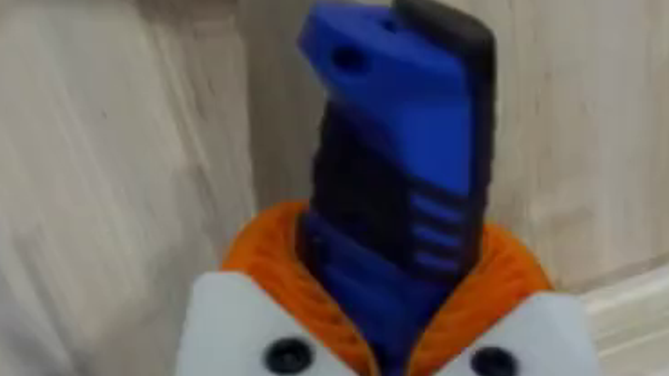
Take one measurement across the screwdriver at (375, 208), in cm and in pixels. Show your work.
Real size ≈ 4.5 cm
Edges: (310, 208), (483, 208)
Size in pixels = 483 − 310 = 173 px
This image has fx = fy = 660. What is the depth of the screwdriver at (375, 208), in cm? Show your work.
Distance = focal length × real size ÷ size in pixels = 660 × 4.5 ÷ 173 = 17.2 cm
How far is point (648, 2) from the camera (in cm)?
37.9
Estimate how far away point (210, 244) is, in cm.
35.2
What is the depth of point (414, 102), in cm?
15.2
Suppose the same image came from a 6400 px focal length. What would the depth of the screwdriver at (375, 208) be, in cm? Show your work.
Distance = focal length × real size ÷ size in pixels = 6400 × 4.5 ÷ 173 = 166.5 cm
